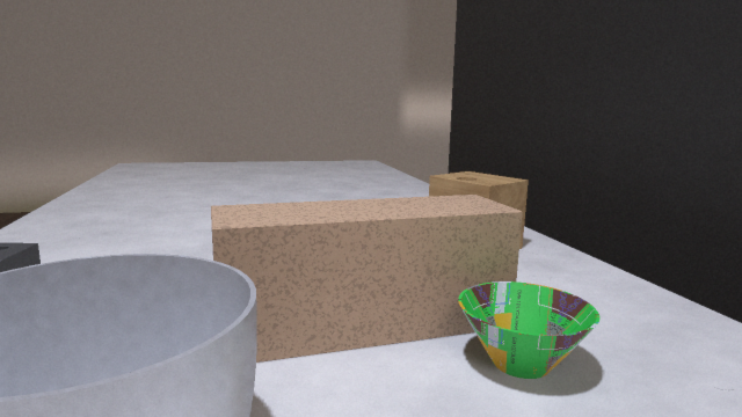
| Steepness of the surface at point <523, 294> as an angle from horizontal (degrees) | 60 |
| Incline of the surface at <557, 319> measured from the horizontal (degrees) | 58 |
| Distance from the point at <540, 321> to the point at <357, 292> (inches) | 5 |
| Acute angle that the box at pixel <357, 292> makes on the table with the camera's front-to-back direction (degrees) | 72 |
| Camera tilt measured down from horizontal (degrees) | 12 |
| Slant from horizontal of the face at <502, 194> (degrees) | 90 |
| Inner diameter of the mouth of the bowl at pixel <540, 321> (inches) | 3 |
